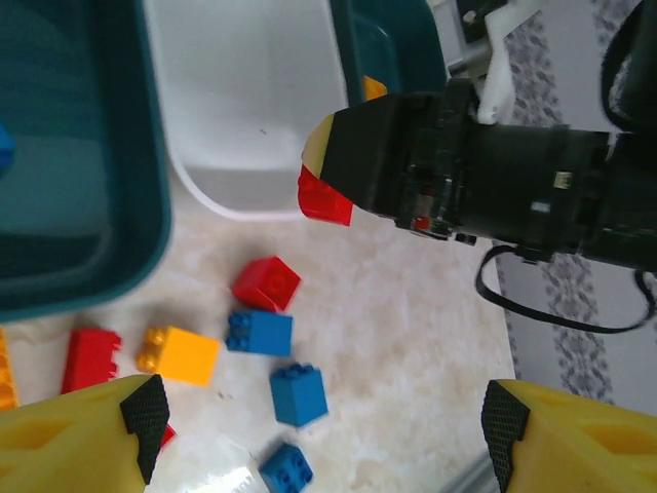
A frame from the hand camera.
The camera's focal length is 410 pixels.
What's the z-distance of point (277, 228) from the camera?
0.364 m
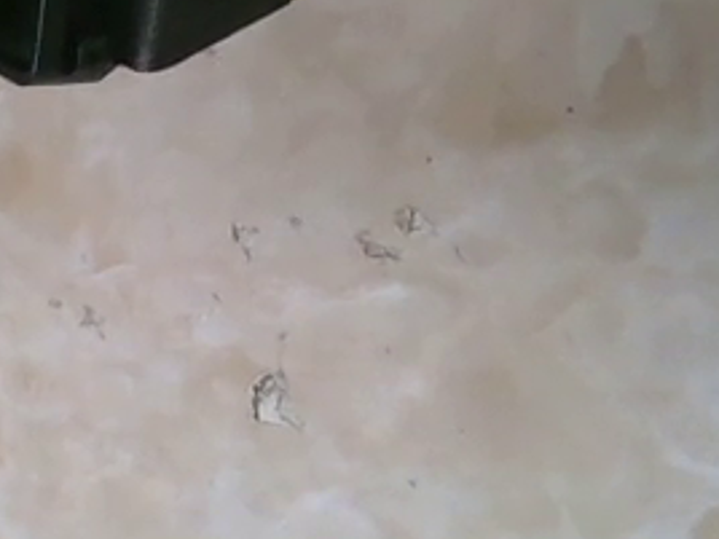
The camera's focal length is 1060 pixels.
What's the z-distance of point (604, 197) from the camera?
0.225 m
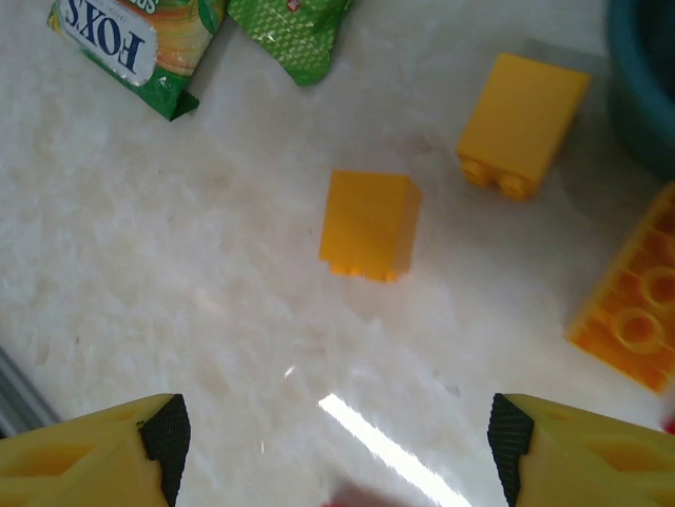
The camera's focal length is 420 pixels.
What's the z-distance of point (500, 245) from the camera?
0.175 m
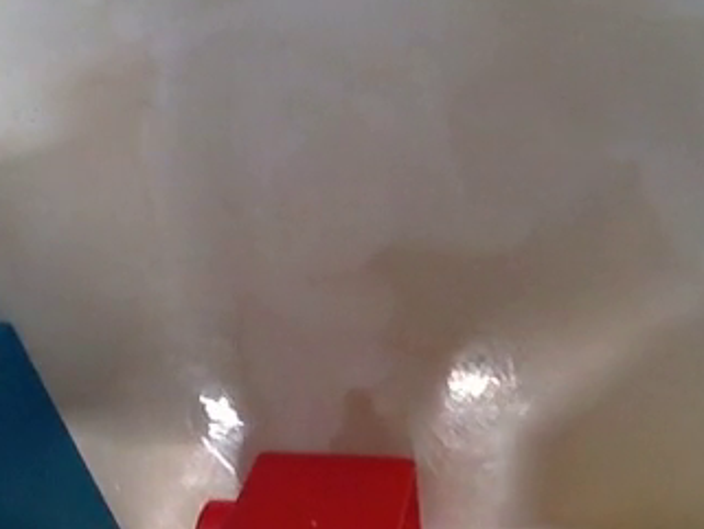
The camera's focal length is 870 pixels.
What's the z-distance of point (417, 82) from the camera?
0.083 m
